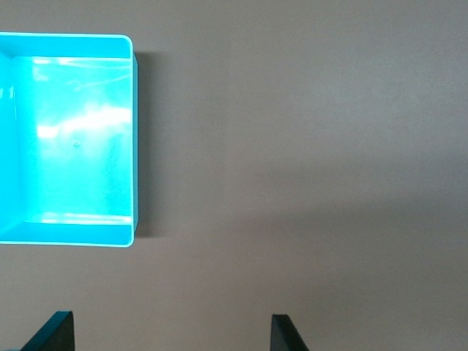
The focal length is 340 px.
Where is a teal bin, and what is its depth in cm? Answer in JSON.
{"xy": [55, 95], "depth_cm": 59.3}
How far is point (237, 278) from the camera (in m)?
0.661
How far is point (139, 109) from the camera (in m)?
0.597
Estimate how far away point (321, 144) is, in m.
0.611
